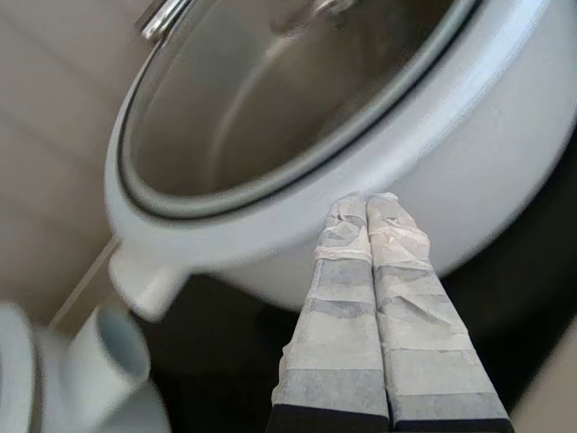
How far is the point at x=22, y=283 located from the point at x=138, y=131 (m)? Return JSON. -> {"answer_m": 0.251}
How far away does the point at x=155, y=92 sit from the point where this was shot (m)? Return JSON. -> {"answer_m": 0.401}
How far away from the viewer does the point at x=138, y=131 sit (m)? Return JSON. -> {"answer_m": 0.372}
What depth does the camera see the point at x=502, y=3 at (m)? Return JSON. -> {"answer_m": 0.179}
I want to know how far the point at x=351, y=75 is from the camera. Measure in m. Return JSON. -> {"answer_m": 0.385}
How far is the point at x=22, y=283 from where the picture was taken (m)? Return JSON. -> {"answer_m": 0.504}
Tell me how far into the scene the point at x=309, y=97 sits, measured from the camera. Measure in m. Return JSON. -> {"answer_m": 0.408}
